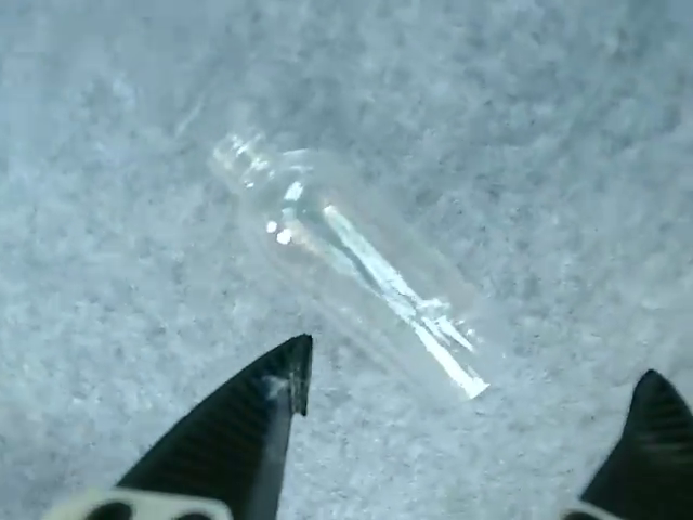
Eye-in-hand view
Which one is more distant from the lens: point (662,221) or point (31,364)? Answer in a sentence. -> In terms of distance to the camera, between point (662,221) and point (31,364) the larger belongs to point (31,364).
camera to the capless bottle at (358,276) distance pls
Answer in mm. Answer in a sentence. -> The distance from the camera to the capless bottle at (358,276) comes out to 187 millimetres.
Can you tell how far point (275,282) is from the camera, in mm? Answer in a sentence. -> Along the camera's viewing axis, point (275,282) is 188 millimetres out.
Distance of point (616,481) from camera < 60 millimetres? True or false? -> false
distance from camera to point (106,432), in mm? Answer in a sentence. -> The scene depth at point (106,432) is 227 millimetres.
